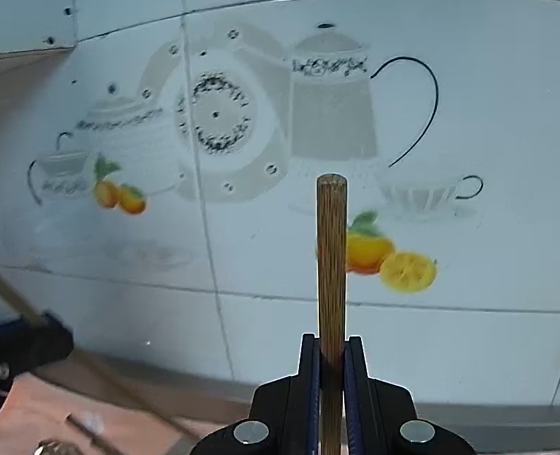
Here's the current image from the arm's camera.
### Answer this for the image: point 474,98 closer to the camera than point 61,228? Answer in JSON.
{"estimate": true}

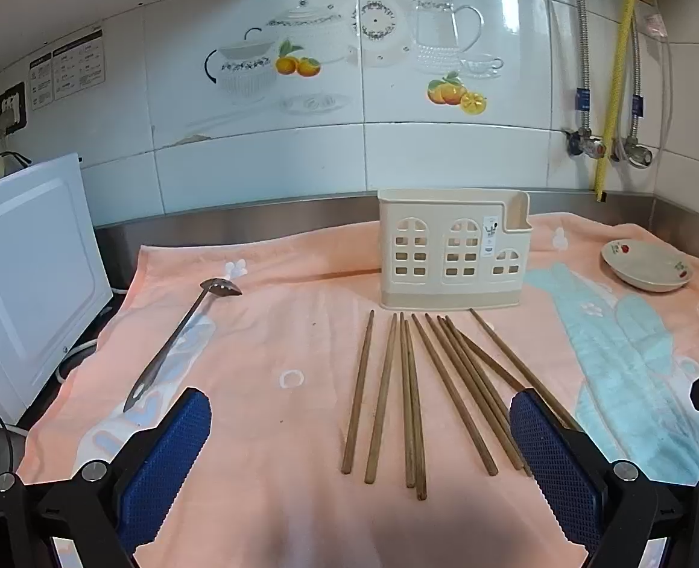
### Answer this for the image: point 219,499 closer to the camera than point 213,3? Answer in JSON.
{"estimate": true}

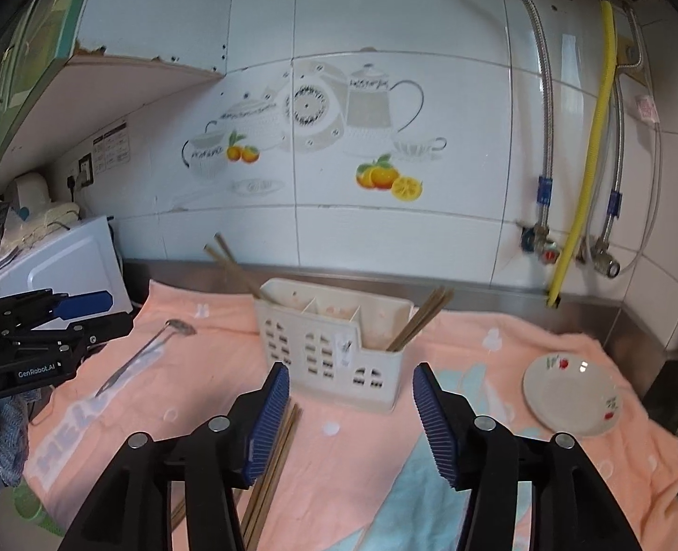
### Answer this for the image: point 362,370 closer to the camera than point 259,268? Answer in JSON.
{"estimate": true}

